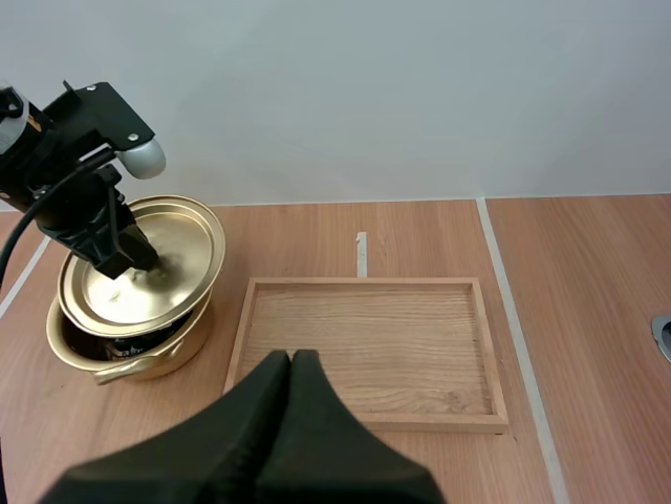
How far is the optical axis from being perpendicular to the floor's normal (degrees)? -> Around 50°.
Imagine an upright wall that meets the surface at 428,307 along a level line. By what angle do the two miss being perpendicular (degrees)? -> Around 0°.
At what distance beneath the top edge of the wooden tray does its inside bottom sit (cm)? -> Around 1.6 cm.
